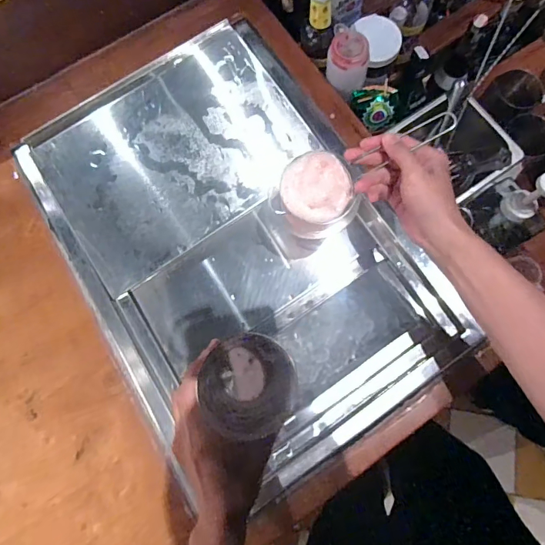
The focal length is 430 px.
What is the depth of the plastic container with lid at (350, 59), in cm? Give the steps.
Edge pixels: (354, 28), (340, 95)
Actual span ≈ 10.7 cm
Span in pixels = sqrt((354 - 340)^2 + (95 - 28)^2) = 68 px
Depth = focal length * actual span / span in pixels = 430 * 10.7 / 68 = 67.7 cm
